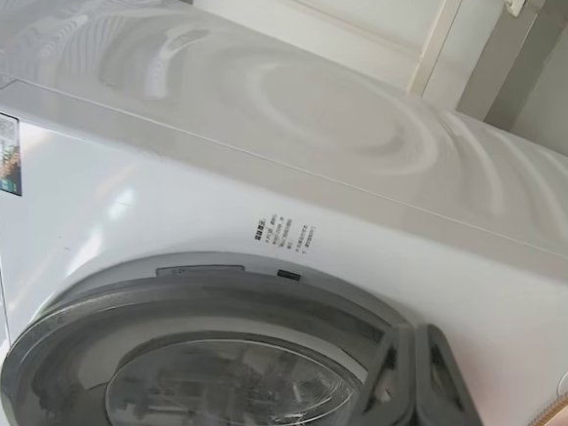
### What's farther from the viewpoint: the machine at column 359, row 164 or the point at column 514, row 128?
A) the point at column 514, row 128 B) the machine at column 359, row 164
A) the point at column 514, row 128

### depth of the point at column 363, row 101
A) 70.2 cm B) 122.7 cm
A) 70.2 cm

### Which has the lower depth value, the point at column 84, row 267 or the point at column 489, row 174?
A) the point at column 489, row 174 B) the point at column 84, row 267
B) the point at column 84, row 267

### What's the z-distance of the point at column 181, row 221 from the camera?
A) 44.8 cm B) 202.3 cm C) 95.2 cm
A) 44.8 cm

